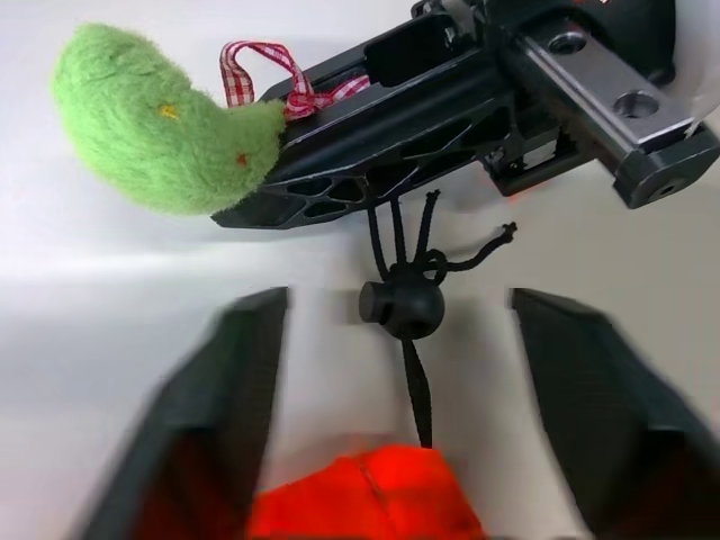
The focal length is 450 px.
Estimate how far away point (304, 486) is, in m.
0.093
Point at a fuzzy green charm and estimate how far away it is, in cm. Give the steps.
Position in the image: (181, 154)
Edge pixels: (127, 196), (184, 75)
Apparent size = √((184 - 127)² + (196 - 75)²) = 134 px
Physical size ≈ 2.6 cm
Distance = focal length × physical size / apparent size = 450 × 2.6 / 134 = 8.7 cm
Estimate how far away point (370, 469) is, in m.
0.089
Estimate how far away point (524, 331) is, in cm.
10.2
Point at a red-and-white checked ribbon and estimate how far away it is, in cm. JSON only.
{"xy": [304, 101], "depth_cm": 10.1}
